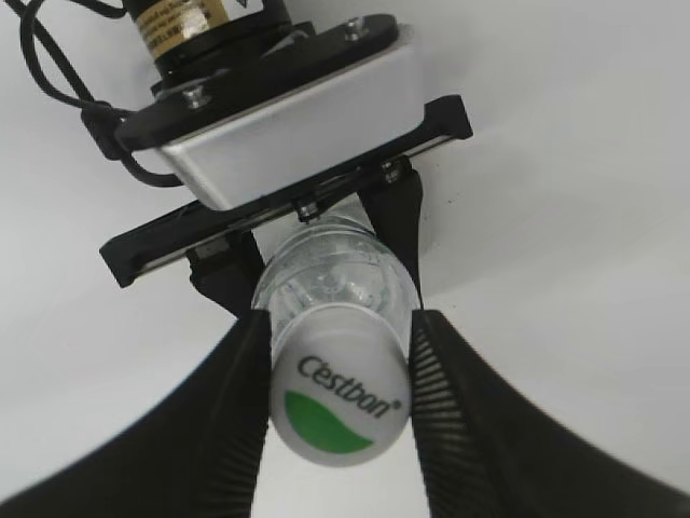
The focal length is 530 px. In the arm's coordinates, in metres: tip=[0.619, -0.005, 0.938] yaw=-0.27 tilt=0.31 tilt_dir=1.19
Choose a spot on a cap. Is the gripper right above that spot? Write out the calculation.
Cap: pixel (340, 398)
Spot straight below the gripper: (342, 350)
Error right in the picture ≈ -0.002 m
Error up in the picture ≈ -0.003 m
Picture right, in the arm's axes = (cos(yaw), sin(yaw)) = (cos(-0.27), sin(-0.27)) = (0.964, -0.267)
Picture up, in the arm's axes = (-sin(yaw), cos(yaw)) = (0.267, 0.964)
Move = error right × picture right + error up × picture up = -0.002 × (0.964, -0.267) + (-0.003) × (0.267, 0.964) = (-0.003, -0.002) m
Goal = tip + move = (0.619, -0.005) + (-0.003, -0.002) = (0.616, -0.007) m
Length of the move = √((-0.003)² + (-0.002)²) = 0.004 m
Lined up (within 0.02 m)? 0.004 < 0.02, so yes
